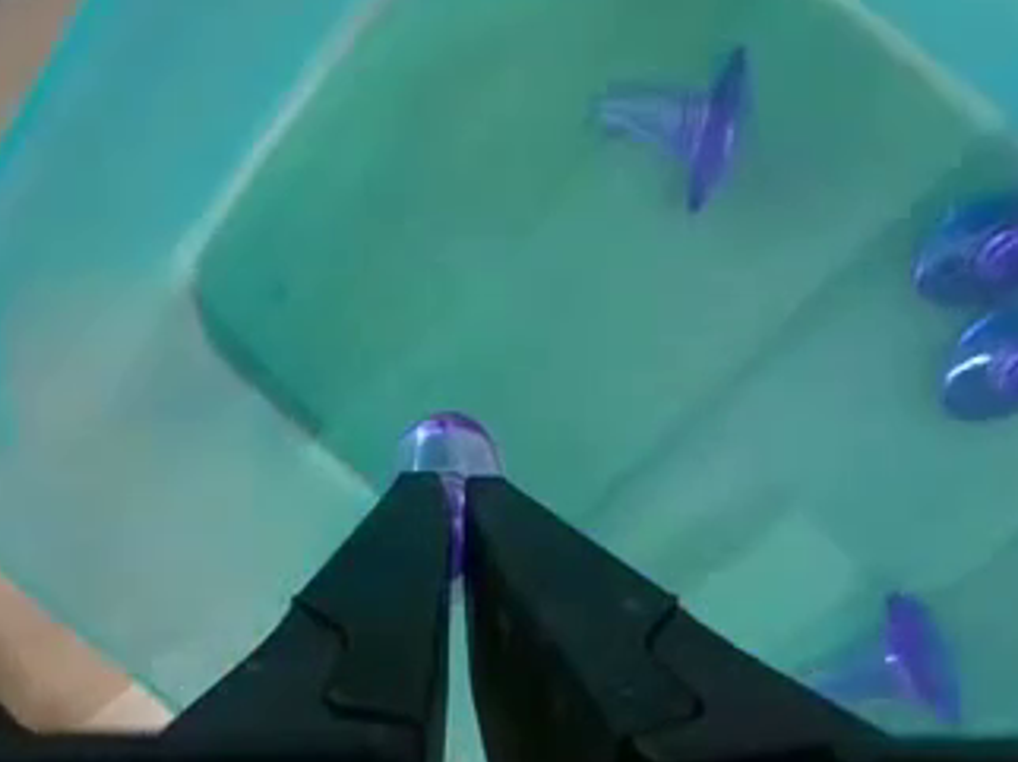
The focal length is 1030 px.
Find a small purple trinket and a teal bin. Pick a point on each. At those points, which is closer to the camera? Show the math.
Small purple trinket: pixel (687, 121), depth ≈ 15.4 cm
Teal bin: pixel (308, 235), depth ≈ 17.4 cm
Depths: 15.4 < 17.4
Closer to the camera: small purple trinket
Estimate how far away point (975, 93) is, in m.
0.14
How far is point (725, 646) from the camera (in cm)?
6.9
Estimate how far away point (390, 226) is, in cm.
17.0
